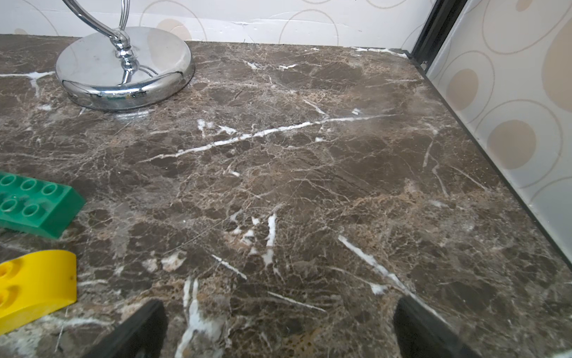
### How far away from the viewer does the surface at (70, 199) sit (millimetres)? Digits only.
172

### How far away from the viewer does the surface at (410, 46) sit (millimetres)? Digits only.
417

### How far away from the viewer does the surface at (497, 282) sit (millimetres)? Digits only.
178

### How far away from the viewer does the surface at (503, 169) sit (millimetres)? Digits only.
299

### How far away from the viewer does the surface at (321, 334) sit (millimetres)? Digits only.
149

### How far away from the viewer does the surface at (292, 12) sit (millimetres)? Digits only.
372

